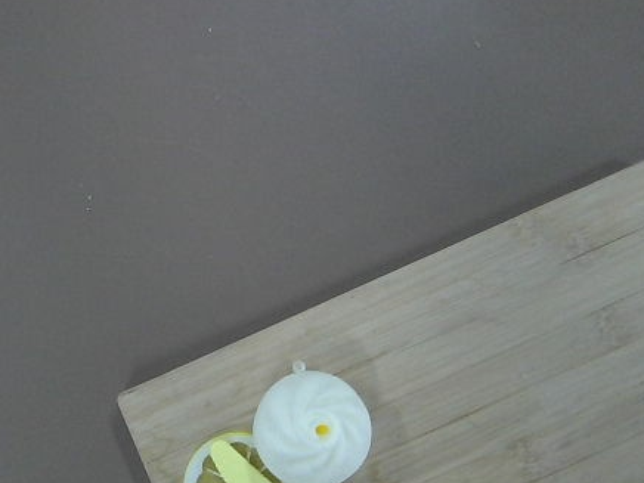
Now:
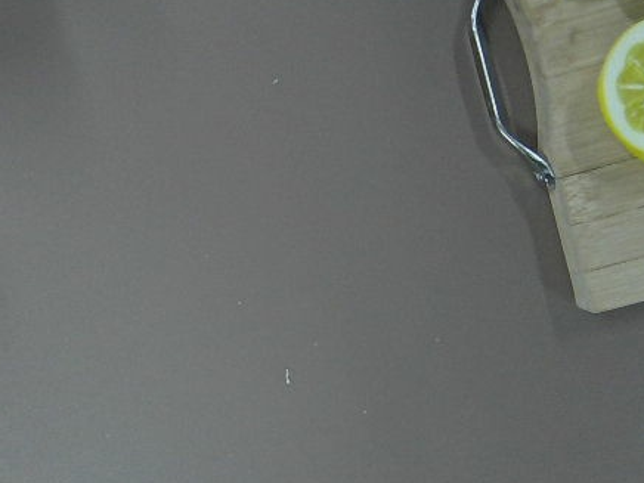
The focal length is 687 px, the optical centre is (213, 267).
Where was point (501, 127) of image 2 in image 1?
out of view
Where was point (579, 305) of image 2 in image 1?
out of view
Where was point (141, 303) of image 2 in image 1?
out of view
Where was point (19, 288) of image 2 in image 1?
out of view
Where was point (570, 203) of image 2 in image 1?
out of view
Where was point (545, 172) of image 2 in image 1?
out of view
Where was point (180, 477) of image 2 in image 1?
out of view
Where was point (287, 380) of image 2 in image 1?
out of view
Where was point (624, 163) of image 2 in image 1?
out of view
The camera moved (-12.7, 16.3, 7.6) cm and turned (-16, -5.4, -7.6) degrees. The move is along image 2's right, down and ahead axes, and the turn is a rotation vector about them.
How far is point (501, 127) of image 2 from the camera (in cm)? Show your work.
Match in image 1: out of view, so can't triangulate
Depth by eye ~ 31.8 cm
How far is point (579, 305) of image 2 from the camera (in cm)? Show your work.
Match in image 1: out of view, so can't triangulate
Depth by eye ~ 32.2 cm
